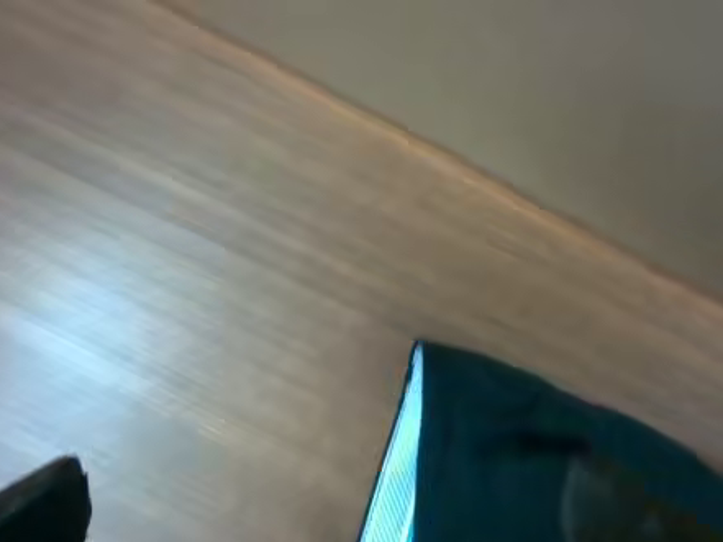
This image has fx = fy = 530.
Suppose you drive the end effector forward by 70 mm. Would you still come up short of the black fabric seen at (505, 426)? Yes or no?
yes
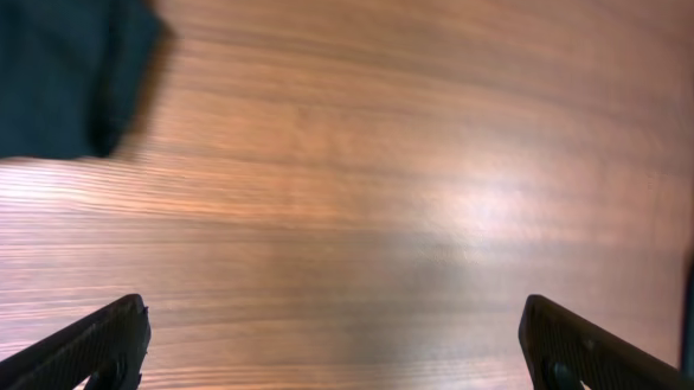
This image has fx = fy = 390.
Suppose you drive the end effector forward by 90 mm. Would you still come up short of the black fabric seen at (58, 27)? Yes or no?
yes
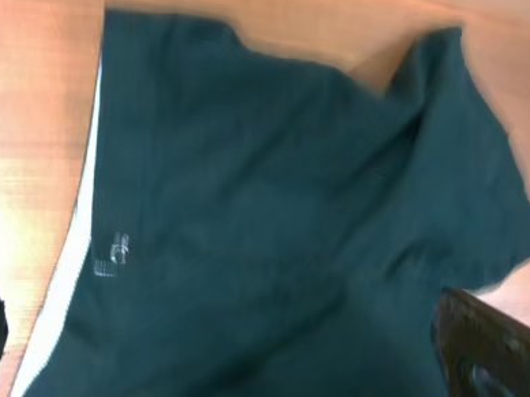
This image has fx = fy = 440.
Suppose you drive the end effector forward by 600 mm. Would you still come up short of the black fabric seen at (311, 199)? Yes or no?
no
